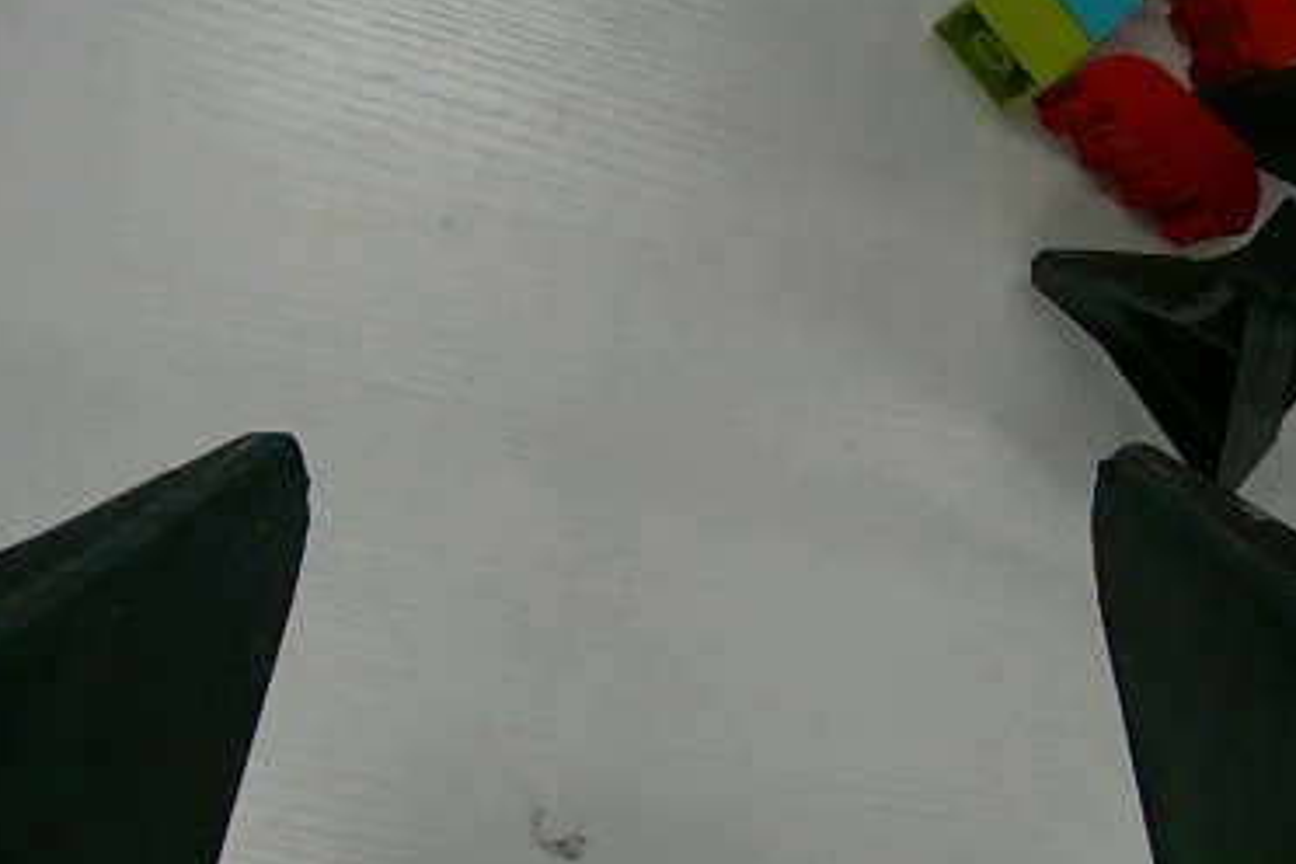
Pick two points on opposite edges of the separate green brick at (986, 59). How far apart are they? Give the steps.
Real size ≈ 2.9 cm
Endpoints: (951, 16), (1020, 99)
Size in pixels = √((1020 − 951)² + (99 − 16)²) = 108 px
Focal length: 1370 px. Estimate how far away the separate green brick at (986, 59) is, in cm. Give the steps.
Distance = focal length × real size / size in pixels = 1370 × 2.9 / 108 = 36.8 cm
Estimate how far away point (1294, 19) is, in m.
0.364
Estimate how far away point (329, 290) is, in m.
0.346
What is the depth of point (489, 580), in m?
0.349
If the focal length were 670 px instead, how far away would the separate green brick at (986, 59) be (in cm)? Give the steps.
Distance = focal length × real size / size in pixels = 670 × 2.9 / 108 = 18.0 cm
